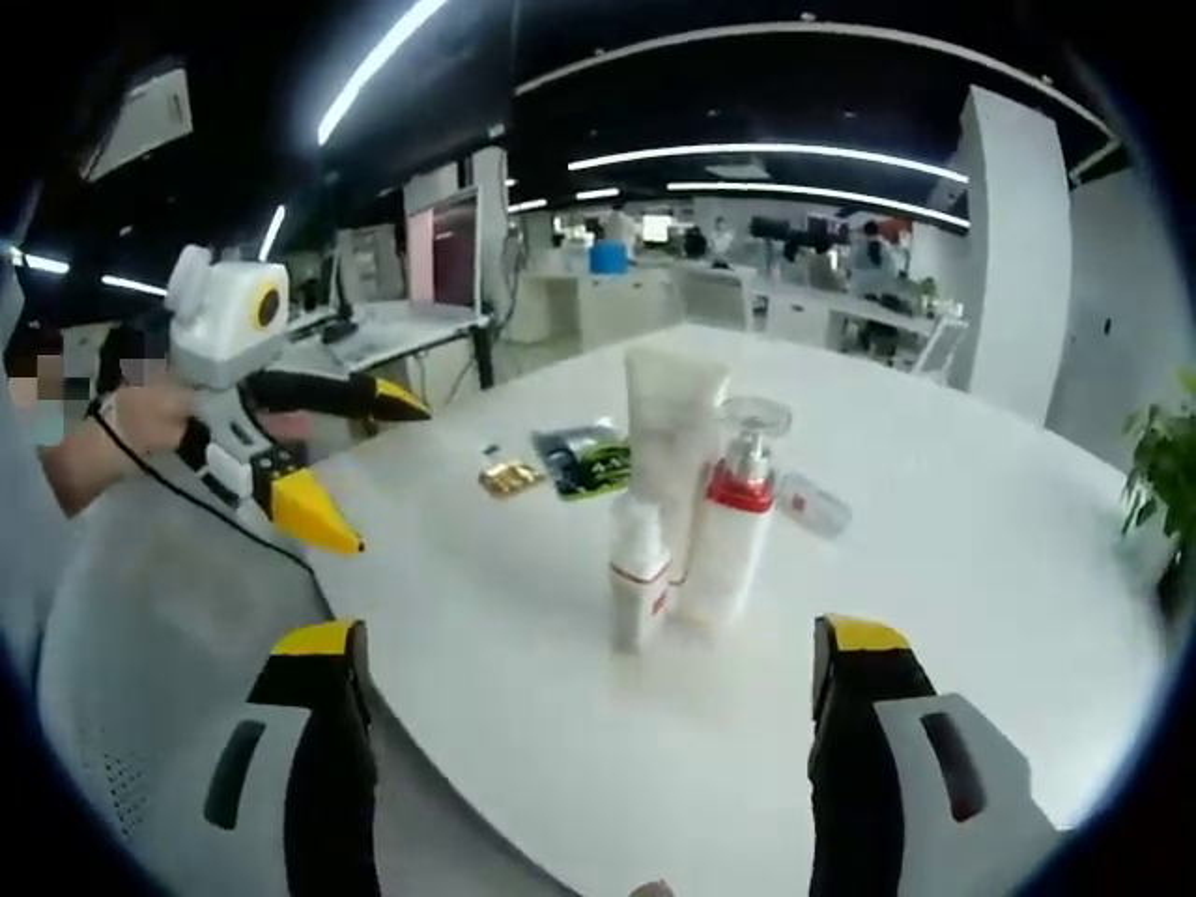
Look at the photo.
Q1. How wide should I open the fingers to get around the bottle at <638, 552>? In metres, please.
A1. 0.031

